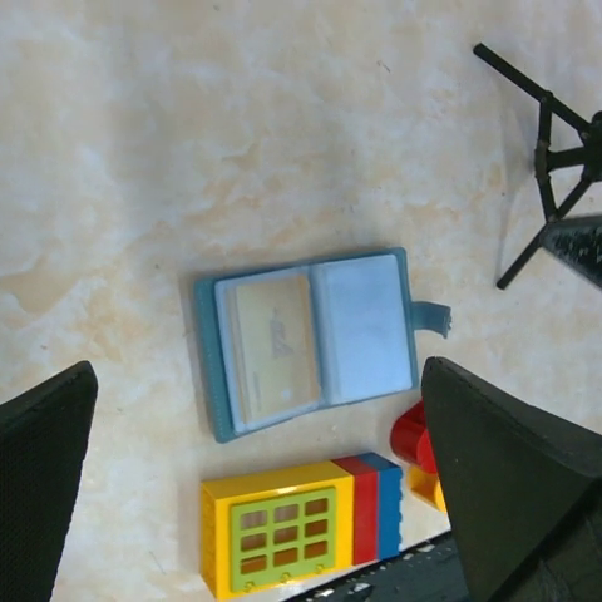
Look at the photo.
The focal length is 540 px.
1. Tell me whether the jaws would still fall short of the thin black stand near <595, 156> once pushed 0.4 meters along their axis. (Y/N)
N.
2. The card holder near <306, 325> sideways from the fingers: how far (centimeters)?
2.9 centimeters to the right to line up with the card holder near <306, 325>.
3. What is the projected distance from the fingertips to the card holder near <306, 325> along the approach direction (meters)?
0.139 meters.
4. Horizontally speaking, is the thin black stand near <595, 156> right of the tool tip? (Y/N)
Y.
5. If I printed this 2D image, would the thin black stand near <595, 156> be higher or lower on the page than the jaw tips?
The thin black stand near <595, 156> is higher in the 2D image.
